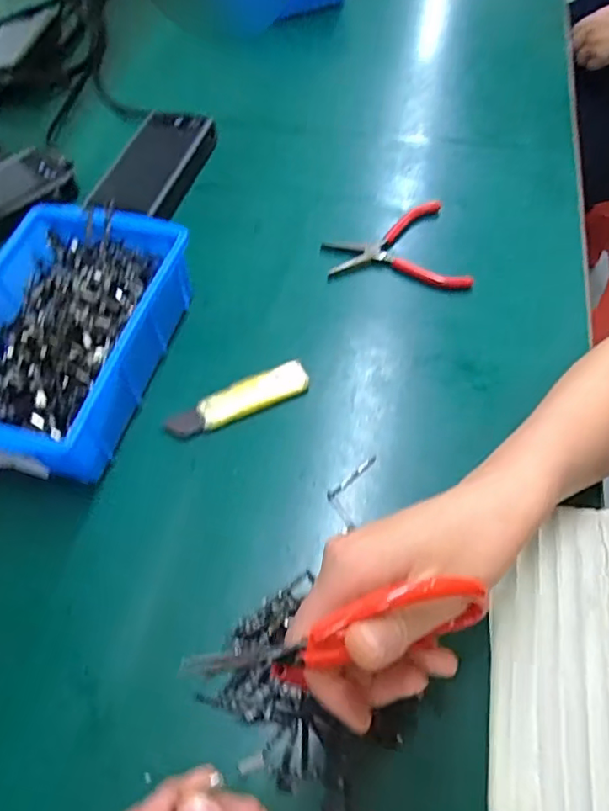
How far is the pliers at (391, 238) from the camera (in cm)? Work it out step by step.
Edges: (327, 277), (472, 277)
Real size across the line of sight ≈ 12.5 cm
Size in pixels = 472 - 327 = 145 px
Focal length ≈ 570 px
Distance = focal length × real size / size in pixels = 570 × 12.5 / 145 = 49.1 cm
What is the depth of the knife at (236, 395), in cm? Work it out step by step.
Edges: (165, 431), (306, 372)
Real size across the line of sight ≈ 11.0 cm
Size in pixels = √((306 - 165)² + (431 - 372)²) = 153 px
Distance = focal length × real size / size in pixels = 570 × 11.0 / 153 = 41.0 cm
